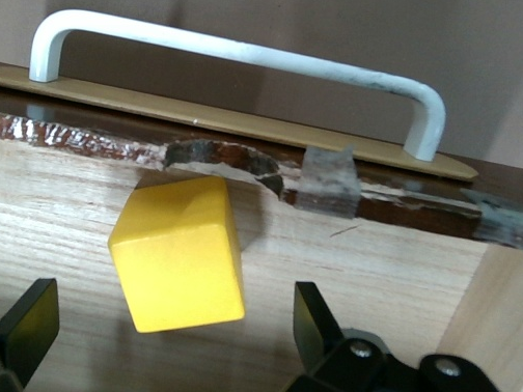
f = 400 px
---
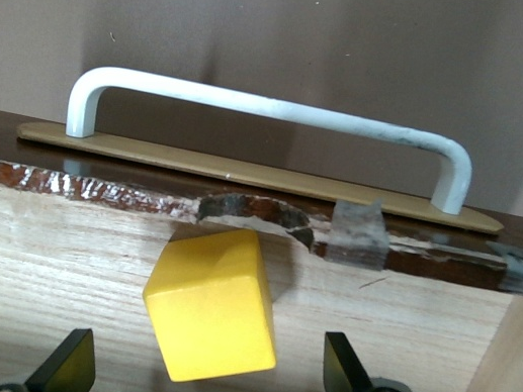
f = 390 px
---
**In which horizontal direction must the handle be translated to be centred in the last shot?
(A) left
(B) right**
A

